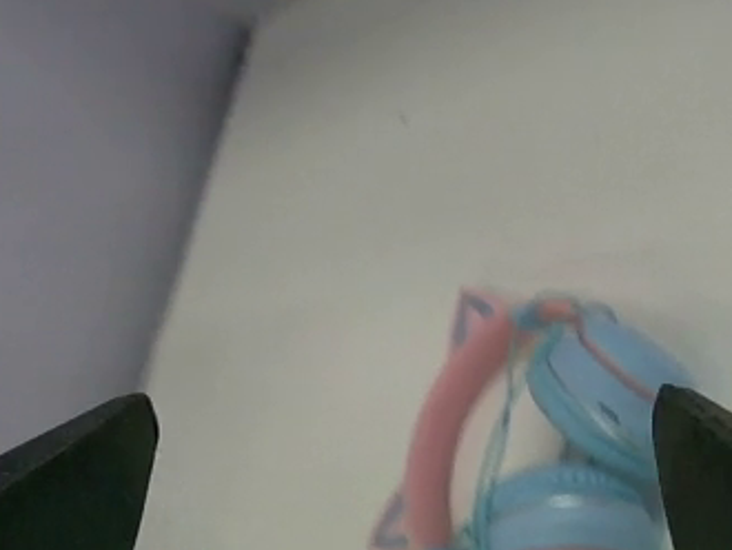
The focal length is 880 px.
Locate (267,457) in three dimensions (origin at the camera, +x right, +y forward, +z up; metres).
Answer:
(-0.073, 0.665, -0.138)

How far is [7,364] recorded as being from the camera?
2.718 feet

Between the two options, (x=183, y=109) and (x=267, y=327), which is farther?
(x=183, y=109)

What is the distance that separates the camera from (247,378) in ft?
2.381

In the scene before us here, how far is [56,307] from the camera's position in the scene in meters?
0.866

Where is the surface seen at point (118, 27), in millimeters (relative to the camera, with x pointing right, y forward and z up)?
(-259, 952, 260)

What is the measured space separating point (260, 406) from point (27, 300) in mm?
292

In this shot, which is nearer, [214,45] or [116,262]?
[116,262]

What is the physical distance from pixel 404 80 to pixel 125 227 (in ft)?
1.167

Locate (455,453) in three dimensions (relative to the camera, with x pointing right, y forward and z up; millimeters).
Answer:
(55, 532, -109)

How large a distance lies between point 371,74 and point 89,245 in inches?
13.27

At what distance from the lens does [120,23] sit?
95.5 cm

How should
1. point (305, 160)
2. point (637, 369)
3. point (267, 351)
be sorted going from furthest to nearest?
point (305, 160), point (267, 351), point (637, 369)

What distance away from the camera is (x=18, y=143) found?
2.836 feet

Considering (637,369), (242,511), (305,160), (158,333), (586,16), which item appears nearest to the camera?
(637,369)

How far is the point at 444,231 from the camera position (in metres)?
0.622

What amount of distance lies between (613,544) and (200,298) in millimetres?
540

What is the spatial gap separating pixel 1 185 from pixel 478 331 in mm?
531

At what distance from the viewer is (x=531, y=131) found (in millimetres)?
599

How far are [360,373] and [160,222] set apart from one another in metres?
0.410

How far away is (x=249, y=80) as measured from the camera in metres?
0.952

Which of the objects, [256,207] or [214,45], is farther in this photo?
[214,45]

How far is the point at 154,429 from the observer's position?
0.510 feet
